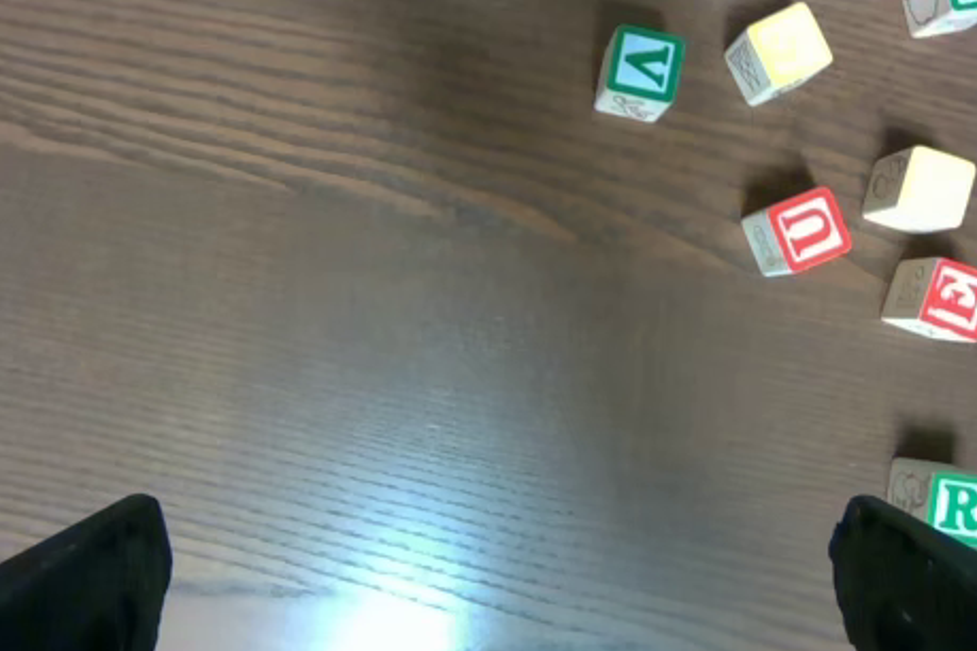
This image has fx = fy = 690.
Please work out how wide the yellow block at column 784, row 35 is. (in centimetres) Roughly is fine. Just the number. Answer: 3
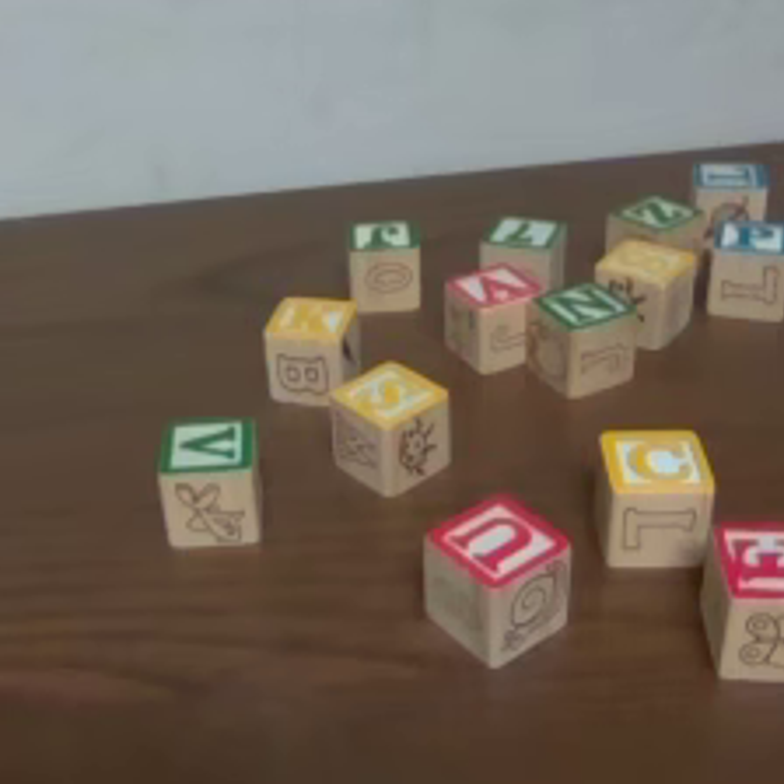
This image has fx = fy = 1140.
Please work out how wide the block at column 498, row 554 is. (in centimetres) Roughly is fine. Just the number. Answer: 5
